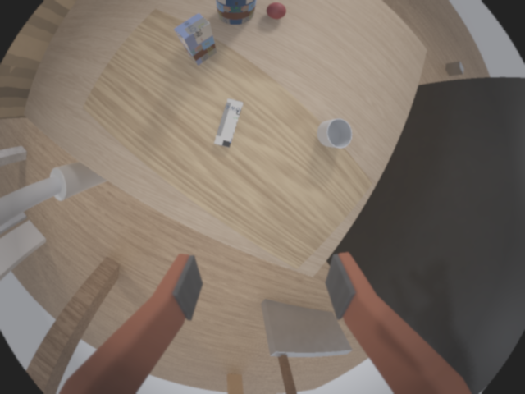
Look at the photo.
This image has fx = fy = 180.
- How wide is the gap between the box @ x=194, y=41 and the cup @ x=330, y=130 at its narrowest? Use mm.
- 244 mm
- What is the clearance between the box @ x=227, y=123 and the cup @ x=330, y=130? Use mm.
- 149 mm
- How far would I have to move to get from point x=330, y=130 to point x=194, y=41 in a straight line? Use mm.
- 293 mm
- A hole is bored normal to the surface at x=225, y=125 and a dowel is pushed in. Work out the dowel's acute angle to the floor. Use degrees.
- 90°
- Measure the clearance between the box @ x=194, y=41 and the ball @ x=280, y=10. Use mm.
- 131 mm
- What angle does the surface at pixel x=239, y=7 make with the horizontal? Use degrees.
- 90°
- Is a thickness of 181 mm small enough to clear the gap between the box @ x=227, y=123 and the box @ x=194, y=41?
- no
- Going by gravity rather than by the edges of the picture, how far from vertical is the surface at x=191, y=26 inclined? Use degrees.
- 90°
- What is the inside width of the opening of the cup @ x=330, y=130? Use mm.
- 51 mm
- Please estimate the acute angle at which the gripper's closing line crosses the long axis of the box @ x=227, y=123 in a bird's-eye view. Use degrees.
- 72°
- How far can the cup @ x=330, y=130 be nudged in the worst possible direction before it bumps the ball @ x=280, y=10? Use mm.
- 237 mm
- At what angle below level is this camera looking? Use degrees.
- 71°
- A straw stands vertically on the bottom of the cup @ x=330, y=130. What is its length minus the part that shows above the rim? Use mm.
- 42 mm
